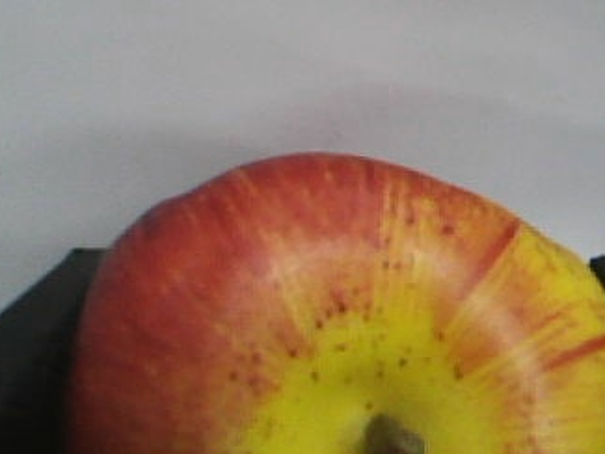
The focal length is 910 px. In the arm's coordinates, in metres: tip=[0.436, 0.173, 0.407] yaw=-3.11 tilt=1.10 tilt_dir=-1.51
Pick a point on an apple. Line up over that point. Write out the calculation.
Apple: at (360, 380)
Spot straight below the gripper: (359, 321)
Gap right in the picture ≈ 0.000 m
Gap up in the picture ≈ -0.016 m
Picture right, in the arm's axes = (cos(yaw), sin(yaw)) = (cos(-3.11), sin(-3.11)) = (-1.000, -0.032)
Picture up, in the arm's axes = (-sin(yaw), cos(yaw)) = (0.032, -1.000)
Move = gap right × picture right + gap up × picture up = 0.000 × (-1.000, -0.032) + (-0.016) × (0.032, -1.000) = (-0.001, 0.016) m
Goal = tip + move = (0.436, 0.173) + (-0.001, 0.016) = (0.435, 0.189) m
Length of the move = √((-0.001)² + 0.016²) = 0.016 m
Lined up before the move (within 0.02 m)? 0.016 < 0.02, so yes
